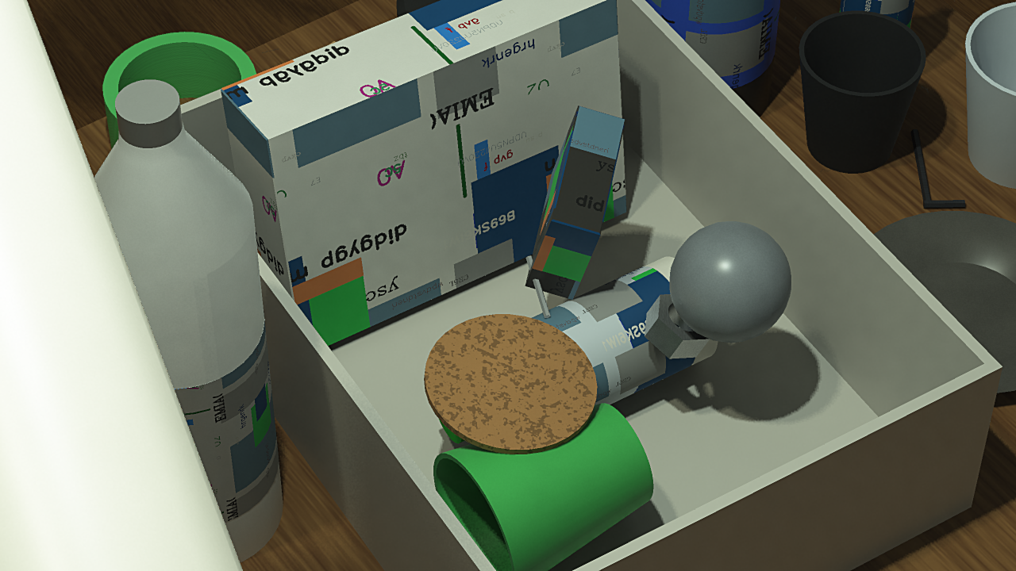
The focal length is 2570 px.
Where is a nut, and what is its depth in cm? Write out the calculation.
Location: (671, 333)
Endpoints: (651, 308), (694, 357)
Size in the image = √((694 - 651)² + (357 - 308)²) = 65 px
Real size ≈ 3.6 cm
Depth = focal length × real size / size in the image = 2570 × 3.6 / 65 = 142.3 cm
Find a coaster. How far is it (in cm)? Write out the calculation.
Location: (510, 384)
Endpoints: (424, 372), (595, 396)
Size in the image = √((595 - 424)² + (396 - 372)²) = 173 px
Real size ≈ 9.2 cm
Depth = focal length × real size / size in the image = 2570 × 9.2 / 173 = 136.7 cm
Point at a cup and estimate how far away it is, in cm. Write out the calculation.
Location: (859, 67)
Endpoints: (820, 162), (877, 13)
Size in the image = √((877 - 820)² + (162 - 13)²) = 160 px
Real size ≈ 9.8 cm
Depth = focal length × real size / size in the image = 2570 × 9.8 / 160 = 157.4 cm
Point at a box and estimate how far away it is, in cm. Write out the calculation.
Location: (576, 202)
Endpoints: (554, 294), (598, 112)
Size in the image = √((598 - 554)² + (294 - 112)²) = 187 px
Real size ≈ 10.5 cm
Depth = focal length × real size / size in the image = 2570 × 10.5 / 187 = 144.3 cm
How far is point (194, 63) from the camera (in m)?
1.628
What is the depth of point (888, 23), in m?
1.589
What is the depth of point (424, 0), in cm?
168.8
